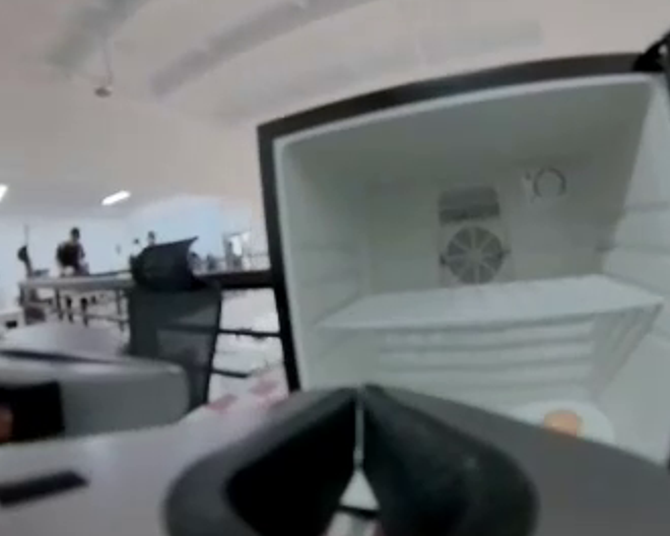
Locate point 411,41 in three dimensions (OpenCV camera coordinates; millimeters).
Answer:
(888, -2706, 3026)

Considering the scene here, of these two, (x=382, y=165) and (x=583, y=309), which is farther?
(x=382, y=165)

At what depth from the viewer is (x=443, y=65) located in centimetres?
327.6

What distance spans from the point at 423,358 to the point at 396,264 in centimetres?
15.3

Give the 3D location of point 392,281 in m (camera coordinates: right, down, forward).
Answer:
(0.088, 0.021, 0.462)

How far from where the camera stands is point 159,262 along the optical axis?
3.225ft

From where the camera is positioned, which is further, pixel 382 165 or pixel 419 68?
pixel 419 68

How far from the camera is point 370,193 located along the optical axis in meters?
0.449

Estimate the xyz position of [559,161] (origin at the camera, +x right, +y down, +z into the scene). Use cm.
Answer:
(30.4, -14.1, 33.8)

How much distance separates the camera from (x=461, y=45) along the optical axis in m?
2.937

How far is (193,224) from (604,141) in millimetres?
4154

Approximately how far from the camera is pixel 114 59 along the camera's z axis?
9.265 feet

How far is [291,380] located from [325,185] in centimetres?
22.4

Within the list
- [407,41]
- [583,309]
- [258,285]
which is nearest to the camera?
[583,309]

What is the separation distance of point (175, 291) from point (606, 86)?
3.629 feet

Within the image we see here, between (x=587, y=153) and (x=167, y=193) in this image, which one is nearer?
(x=587, y=153)

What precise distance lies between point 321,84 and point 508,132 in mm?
4032

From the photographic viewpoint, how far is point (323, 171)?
1.135 feet

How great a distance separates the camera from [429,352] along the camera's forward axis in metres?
0.454

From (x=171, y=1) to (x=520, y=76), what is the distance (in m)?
3.678

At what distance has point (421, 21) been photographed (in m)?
2.717

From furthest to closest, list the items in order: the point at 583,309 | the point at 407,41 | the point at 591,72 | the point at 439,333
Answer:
the point at 407,41 → the point at 439,333 → the point at 583,309 → the point at 591,72

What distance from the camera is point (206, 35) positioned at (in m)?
2.814
